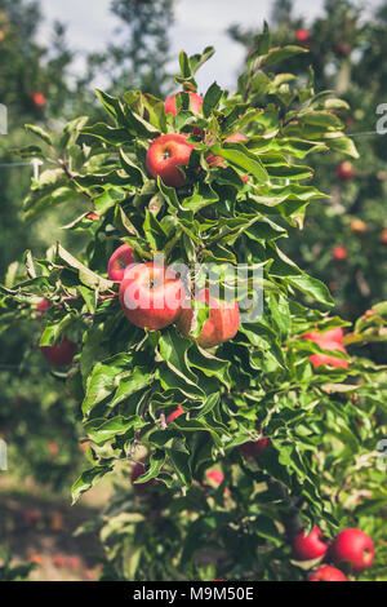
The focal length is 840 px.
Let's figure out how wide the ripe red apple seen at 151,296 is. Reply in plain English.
7.4 centimeters wide.
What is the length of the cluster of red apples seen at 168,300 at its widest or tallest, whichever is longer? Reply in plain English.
Around 16.4 centimeters long.
